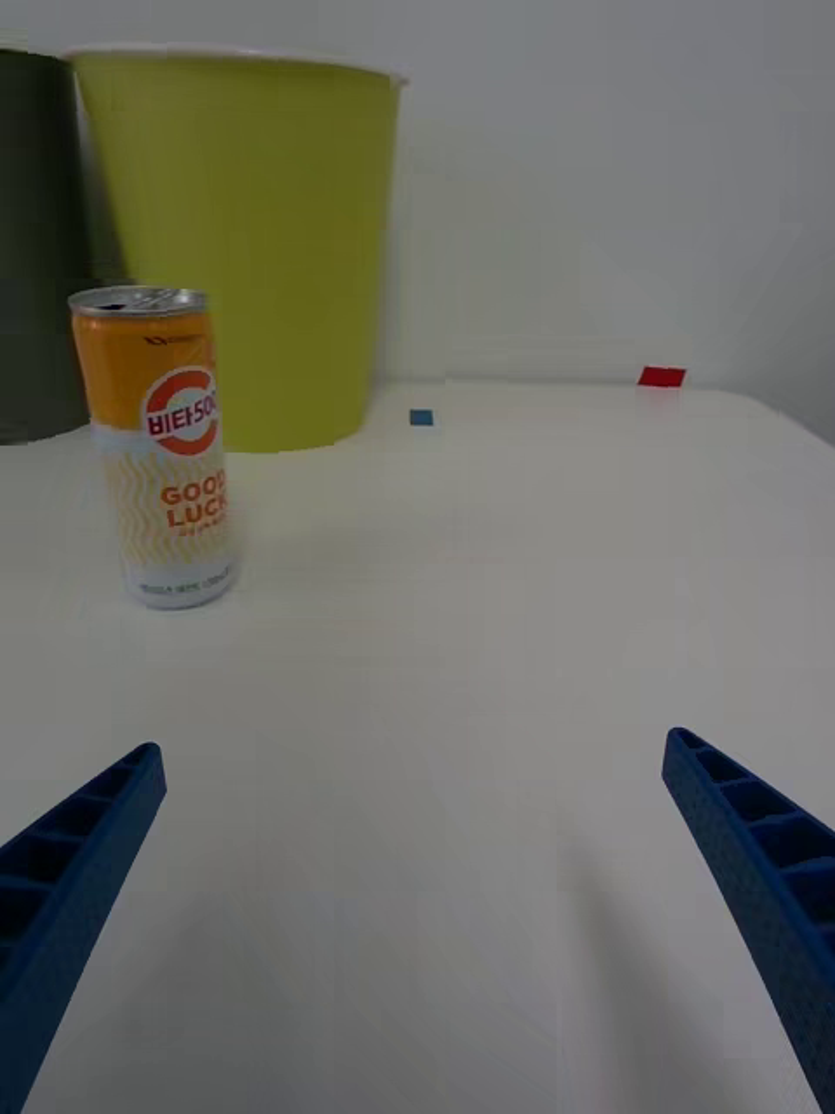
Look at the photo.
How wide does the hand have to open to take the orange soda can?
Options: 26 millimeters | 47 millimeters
47 millimeters
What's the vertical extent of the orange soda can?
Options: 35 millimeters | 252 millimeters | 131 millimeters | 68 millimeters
131 millimeters
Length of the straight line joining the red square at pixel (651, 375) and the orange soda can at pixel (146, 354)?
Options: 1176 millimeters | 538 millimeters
538 millimeters
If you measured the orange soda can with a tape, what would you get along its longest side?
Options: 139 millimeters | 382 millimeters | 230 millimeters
139 millimeters
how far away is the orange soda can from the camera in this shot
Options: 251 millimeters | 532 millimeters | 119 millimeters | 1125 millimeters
251 millimeters
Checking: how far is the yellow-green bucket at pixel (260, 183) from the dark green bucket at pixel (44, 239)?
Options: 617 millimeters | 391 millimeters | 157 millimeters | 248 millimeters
157 millimeters
